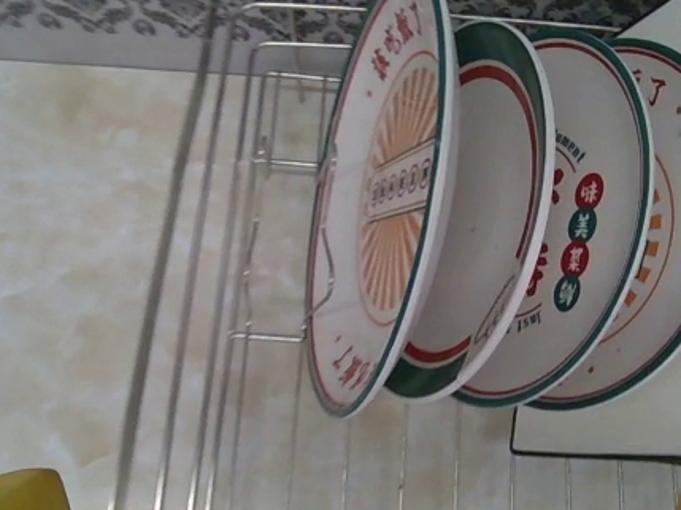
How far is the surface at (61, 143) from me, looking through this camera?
42.1 cm
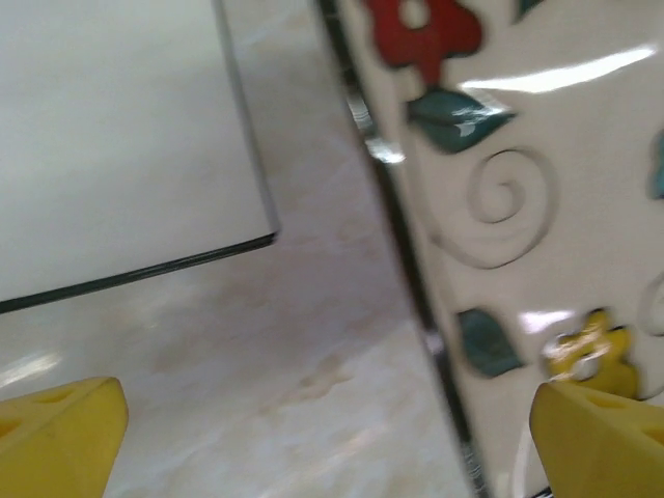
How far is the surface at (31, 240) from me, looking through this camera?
23.3 cm
